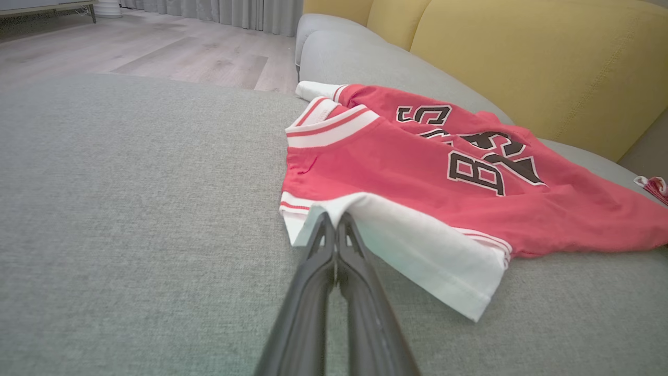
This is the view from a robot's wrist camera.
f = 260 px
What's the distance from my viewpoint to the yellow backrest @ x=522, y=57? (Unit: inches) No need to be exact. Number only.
29

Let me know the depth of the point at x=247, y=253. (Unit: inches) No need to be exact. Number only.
6

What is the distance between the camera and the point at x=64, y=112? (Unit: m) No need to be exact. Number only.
0.23

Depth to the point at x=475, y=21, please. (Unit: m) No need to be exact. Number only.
0.95

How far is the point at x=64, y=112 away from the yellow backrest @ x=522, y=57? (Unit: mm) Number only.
1025

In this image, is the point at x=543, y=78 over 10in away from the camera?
Yes

